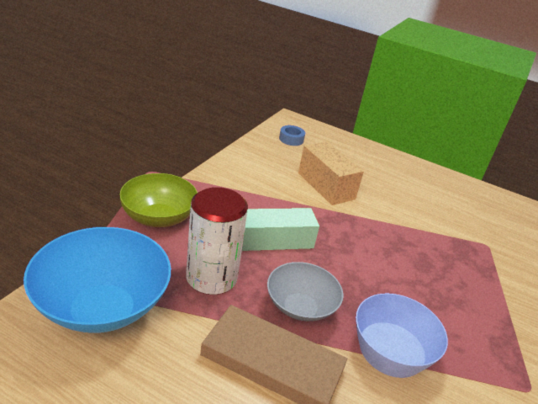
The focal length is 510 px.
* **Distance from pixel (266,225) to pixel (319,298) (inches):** 4.8
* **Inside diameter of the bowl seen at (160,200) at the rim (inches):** 4.2
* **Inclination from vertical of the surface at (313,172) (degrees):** 0
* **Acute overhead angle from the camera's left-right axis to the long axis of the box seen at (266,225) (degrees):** 12
